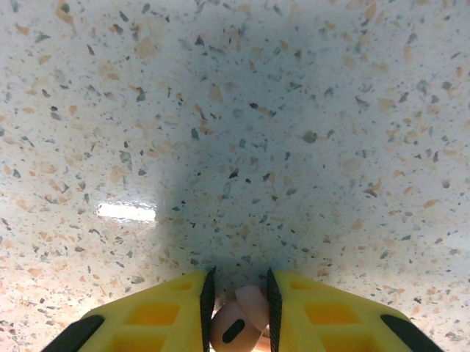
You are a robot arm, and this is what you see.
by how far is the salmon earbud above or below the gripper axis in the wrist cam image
0.4 centimeters down
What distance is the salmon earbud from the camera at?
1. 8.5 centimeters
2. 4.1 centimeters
1. 8.5 centimeters
